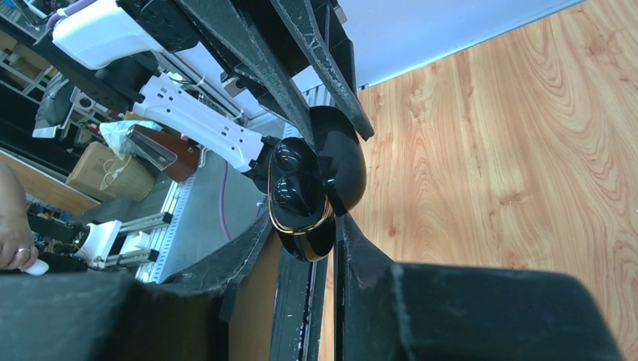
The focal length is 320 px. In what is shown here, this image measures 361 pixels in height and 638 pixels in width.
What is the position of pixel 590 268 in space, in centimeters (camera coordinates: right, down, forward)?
(29.5, 9.6, 34.3)

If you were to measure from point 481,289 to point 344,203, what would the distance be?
7.9 cm

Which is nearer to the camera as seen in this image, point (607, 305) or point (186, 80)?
point (607, 305)

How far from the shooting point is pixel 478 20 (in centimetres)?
61.9

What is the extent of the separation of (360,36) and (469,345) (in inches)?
29.08

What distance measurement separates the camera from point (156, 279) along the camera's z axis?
80.4 centimetres

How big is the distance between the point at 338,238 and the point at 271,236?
0.03 meters

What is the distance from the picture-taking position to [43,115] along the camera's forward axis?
0.61 metres

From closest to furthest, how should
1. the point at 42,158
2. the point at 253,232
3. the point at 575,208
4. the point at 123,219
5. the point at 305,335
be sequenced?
the point at 253,232 → the point at 575,208 → the point at 305,335 → the point at 123,219 → the point at 42,158

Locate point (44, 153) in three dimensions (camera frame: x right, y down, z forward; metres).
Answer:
(-3.129, -0.294, 3.677)

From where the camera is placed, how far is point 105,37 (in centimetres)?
33.3

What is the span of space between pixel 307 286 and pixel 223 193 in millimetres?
375

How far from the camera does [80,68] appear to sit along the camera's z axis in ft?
1.32

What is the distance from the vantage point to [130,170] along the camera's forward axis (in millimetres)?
3135

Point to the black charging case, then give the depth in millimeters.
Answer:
[338,172], 111 millimeters

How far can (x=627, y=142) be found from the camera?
0.38m

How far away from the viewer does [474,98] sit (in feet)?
1.76

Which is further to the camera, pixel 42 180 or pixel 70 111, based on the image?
pixel 42 180
